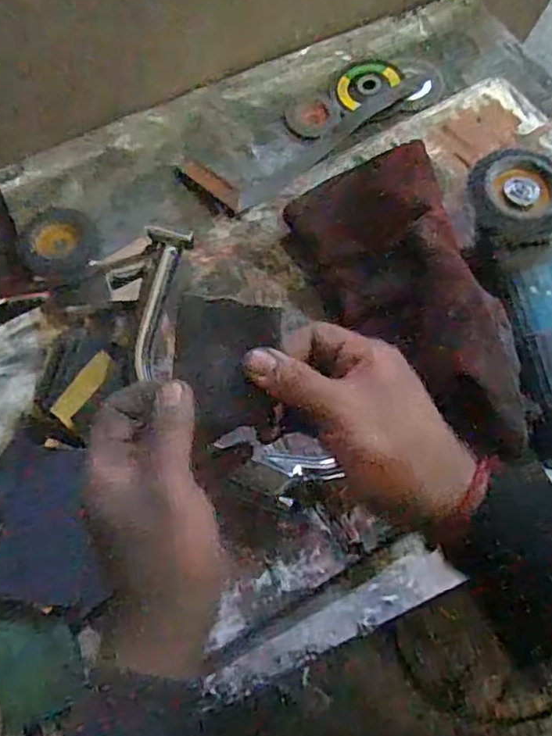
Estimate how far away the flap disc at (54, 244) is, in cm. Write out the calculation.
Edge pixels: (18, 243), (100, 243)
Physical span ≈ 8.9 cm
Apparent span = 100 - 18 = 82 px
Focal length ≈ 600 px
Depth = focal length * physical span / apparent span = 600 * 8.9 / 82 = 65.1 cm
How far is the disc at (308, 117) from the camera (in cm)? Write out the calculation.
Edge pixels: (283, 117), (340, 117)
Physical span ≈ 6.9 cm
Apparent span = 340 - 283 = 57 px
Depth = focal length * physical span / apparent span = 600 * 6.9 / 57 = 72.6 cm
